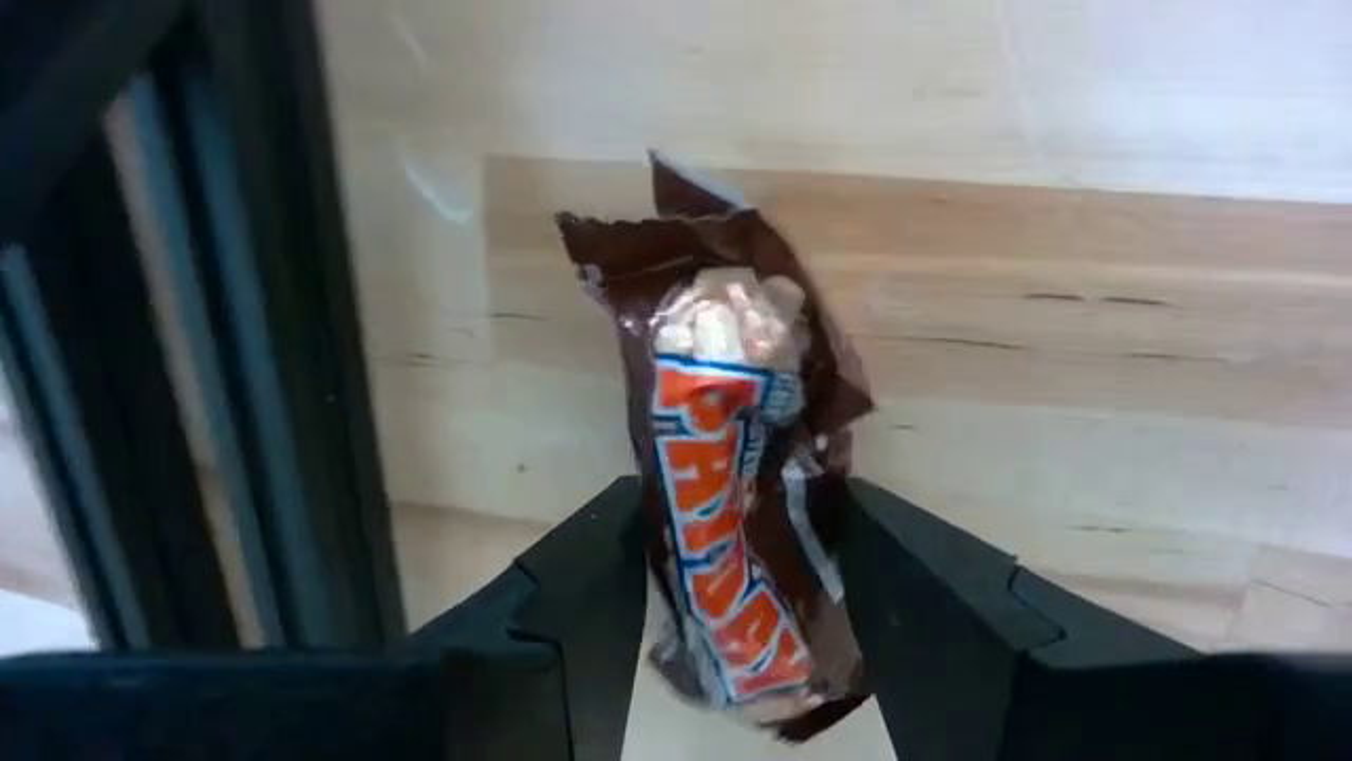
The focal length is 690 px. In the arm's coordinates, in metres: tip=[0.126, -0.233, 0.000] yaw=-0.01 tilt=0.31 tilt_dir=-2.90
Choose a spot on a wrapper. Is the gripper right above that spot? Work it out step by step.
Wrapper: pixel (744, 373)
Where the gripper would land: (745, 506)
Error right in the image ≈ 0.002 m
Error up in the image ≈ 0.030 m
Image right, in the arm's axes = (cos(yaw), sin(yaw)) = (cos(-0.01), sin(-0.01)) = (1.000, -0.010)
Image up, in the arm's axes = (-sin(yaw), cos(yaw)) = (0.010, 1.000)
Move = error right × image right + error up × image up = 0.002 × (1.000, -0.010) + 0.030 × (0.010, 1.000) = (0.002, 0.030) m
Target = tip + move = (0.126, -0.233) + (0.002, 0.030) = (0.128, -0.203) m
Distance to move = √(0.002² + 0.030²) = 0.030 m
Lined up (within 0.02 m)? 0.030 ≥ 0.02, so no
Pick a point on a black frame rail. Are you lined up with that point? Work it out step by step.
Black frame rail: pixel (208, 62)
Where the gripper would land: (745, 506)
Error right in the image ≈ -0.079 m
Error up in the image ≈ 0.064 m
Image right, in the arm's axes = (cos(yaw), sin(yaw)) = (cos(-0.01), sin(-0.01)) = (1.000, -0.010)
Image up, in the arm's axes = (-sin(yaw), cos(yaw)) = (0.010, 1.000)
Move = error right × image right + error up × image up = -0.079 × (1.000, -0.010) + 0.064 × (0.010, 1.000) = (-0.078, 0.065) m
Target = tip + move = (0.126, -0.233) + (-0.078, 0.065) = (0.048, -0.168) m
Distance to move = √((-0.078)² + 0.065²) = 0.102 m
Lined up (within 0.02 m)? 0.102 ≥ 0.02, so no
